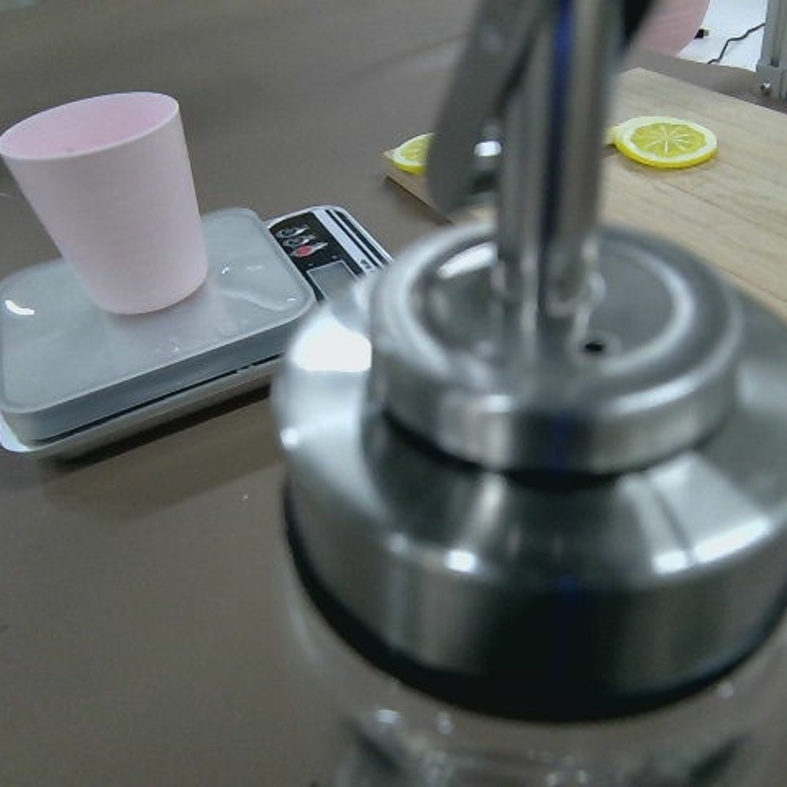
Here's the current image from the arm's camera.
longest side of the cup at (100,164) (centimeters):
10
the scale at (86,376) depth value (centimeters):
33
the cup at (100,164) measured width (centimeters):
7
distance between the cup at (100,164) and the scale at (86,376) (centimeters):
9
